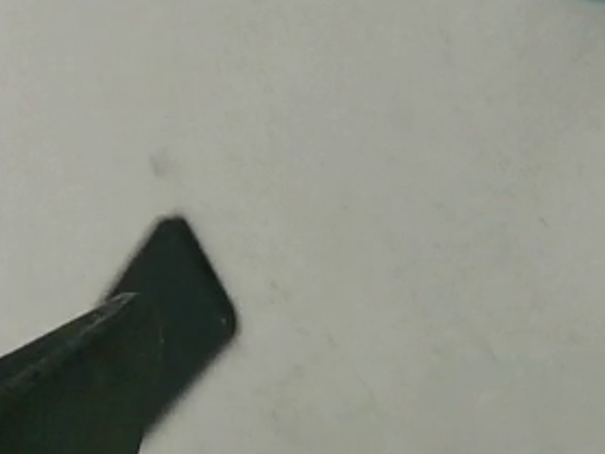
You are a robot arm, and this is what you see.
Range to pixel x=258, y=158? Around 0.377 metres
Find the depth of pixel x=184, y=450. Around 0.454 metres
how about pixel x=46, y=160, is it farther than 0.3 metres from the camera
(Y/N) Y
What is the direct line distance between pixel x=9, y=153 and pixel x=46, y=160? Around 0.045 metres
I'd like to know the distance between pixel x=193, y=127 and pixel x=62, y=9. Around 0.131 metres
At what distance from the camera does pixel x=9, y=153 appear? Around 0.554 metres
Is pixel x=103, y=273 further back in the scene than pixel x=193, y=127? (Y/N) Y
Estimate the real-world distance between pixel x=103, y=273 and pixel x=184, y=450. Around 0.107 metres
